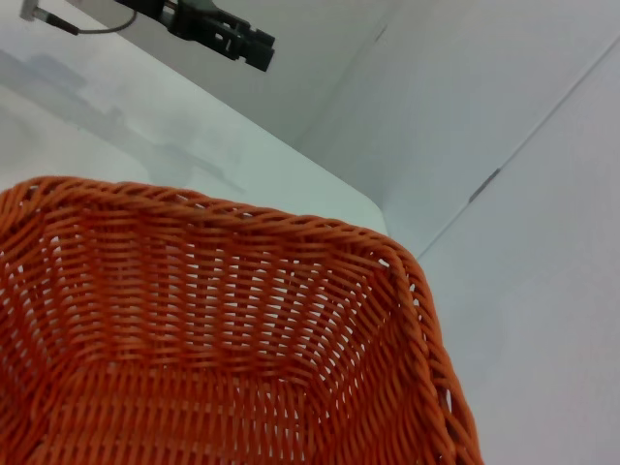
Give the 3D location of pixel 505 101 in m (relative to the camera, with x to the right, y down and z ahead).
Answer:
(0.213, -0.150, 0.668)

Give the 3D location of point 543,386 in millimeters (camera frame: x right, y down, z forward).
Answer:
(167, 112, 435)

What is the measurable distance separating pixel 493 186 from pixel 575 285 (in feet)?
0.617

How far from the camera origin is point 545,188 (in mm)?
541

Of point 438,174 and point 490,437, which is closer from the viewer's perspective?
point 490,437

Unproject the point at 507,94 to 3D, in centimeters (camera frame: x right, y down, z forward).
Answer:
(21.6, -15.8, 67.0)

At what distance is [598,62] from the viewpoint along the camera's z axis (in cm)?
55.4

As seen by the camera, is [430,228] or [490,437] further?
[430,228]

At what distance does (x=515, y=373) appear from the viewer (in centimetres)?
46.5

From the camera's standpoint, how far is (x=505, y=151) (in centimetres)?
62.7

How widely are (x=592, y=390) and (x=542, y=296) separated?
9.7cm

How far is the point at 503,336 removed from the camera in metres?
0.498

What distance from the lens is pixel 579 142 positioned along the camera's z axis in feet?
1.732

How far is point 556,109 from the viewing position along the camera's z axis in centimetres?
58.1

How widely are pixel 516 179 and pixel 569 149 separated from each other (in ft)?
0.202

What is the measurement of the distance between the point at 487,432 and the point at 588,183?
0.221 meters

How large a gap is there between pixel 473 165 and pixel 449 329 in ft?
0.674

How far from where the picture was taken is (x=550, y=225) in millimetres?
511

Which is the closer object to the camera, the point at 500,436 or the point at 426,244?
the point at 500,436

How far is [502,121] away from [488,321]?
0.247 metres

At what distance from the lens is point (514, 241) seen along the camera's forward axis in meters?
0.542
